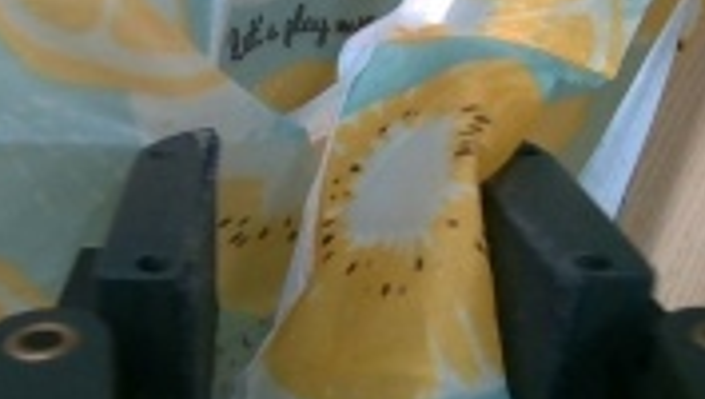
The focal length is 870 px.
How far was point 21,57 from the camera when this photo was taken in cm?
12.9

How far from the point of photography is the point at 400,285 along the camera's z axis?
0.282 feet

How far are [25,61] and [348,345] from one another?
7.5cm

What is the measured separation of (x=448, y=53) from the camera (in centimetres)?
9.6

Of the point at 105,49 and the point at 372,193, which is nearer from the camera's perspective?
the point at 372,193

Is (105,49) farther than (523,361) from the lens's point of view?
Yes

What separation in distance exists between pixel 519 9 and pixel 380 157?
0.024m

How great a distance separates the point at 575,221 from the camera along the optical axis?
0.085 metres

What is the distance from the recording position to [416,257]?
86mm

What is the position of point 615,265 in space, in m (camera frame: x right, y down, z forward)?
(0.022, 0.005, 0.078)

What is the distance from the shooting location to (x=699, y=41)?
0.657 ft

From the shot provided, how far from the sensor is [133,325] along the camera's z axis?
76 millimetres

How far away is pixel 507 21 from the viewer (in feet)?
0.324

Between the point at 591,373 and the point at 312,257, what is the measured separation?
0.030 meters

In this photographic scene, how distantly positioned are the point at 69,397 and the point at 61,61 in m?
0.073

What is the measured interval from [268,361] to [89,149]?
0.046 m

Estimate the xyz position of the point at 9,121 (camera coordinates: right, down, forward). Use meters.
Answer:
(-0.049, -0.011, 0.119)

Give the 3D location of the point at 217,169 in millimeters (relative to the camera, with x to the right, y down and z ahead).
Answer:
(-17, -4, 105)

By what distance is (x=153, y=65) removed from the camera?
12.2 cm

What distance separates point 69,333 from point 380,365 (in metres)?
0.030
